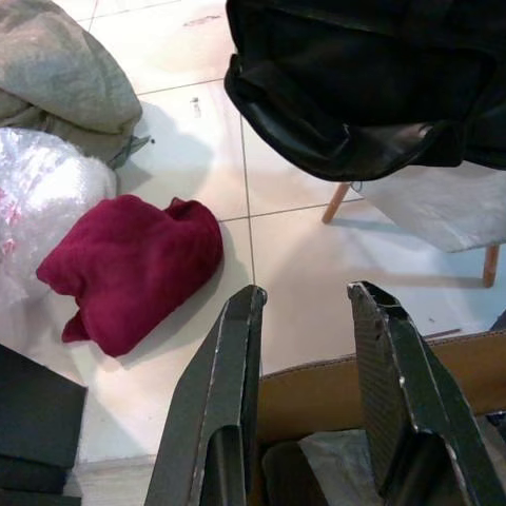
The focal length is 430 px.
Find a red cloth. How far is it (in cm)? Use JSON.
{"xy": [132, 258], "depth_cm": 80.8}
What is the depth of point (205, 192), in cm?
107.6
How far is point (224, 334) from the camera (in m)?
0.08
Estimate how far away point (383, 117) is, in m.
0.49
